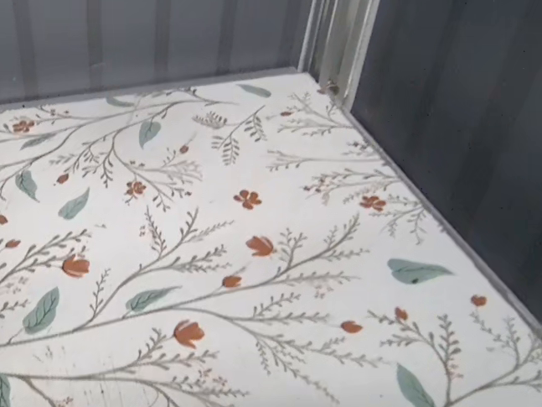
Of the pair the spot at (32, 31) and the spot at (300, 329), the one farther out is the spot at (32, 31).
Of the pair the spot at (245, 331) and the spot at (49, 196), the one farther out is the spot at (49, 196).
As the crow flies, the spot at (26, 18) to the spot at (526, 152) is 13.3 inches.
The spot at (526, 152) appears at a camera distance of 15.3 inches.
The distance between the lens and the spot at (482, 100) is 16.4 inches.
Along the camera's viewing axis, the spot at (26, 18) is 15.8 inches out.
